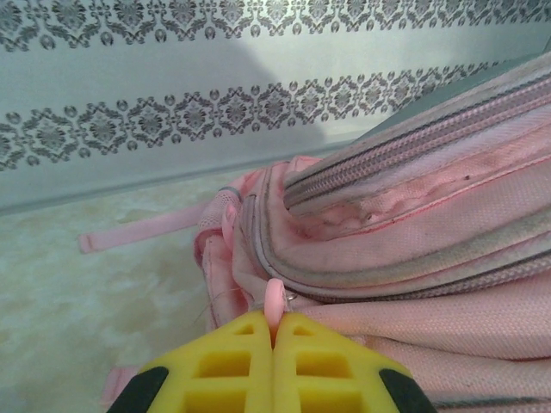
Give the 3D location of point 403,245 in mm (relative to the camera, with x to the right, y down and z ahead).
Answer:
(45, 13, 114)

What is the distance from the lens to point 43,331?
0.285m

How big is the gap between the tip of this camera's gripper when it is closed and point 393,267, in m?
0.045

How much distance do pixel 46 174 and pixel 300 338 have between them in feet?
1.552

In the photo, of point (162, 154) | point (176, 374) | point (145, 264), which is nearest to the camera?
point (176, 374)

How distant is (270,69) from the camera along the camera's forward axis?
0.475m

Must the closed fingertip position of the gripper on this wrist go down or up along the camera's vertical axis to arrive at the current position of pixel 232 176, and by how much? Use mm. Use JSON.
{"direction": "up", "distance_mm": 78}

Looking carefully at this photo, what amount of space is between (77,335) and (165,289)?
0.264 ft

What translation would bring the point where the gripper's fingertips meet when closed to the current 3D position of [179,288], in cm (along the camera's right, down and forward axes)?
(-9.2, 4.5, 23.4)

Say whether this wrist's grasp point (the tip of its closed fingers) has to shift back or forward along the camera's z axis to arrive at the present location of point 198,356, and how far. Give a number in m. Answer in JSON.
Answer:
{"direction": "back", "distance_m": 0.024}

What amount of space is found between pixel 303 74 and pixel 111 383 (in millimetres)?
444

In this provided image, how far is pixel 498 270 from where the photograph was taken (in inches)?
3.88

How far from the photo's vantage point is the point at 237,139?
51.7 cm

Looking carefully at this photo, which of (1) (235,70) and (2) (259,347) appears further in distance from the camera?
(1) (235,70)

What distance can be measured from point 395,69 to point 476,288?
1.769ft

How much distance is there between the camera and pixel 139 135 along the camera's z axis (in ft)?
1.495

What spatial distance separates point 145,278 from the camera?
0.335 meters

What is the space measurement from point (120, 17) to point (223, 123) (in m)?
0.179

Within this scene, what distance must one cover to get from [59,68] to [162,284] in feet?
0.892

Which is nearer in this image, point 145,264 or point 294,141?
point 145,264

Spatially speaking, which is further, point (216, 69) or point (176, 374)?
point (216, 69)

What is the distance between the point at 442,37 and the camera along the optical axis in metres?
0.556

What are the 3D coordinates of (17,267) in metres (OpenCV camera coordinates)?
(-0.259, 0.062, 0.340)

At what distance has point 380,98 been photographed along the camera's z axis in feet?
1.897

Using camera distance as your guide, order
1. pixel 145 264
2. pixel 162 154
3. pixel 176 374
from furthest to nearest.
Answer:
pixel 162 154 → pixel 145 264 → pixel 176 374

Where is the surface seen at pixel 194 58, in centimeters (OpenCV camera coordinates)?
(-9.9, -18.9, 42.9)

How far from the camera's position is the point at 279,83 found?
49.2 centimetres
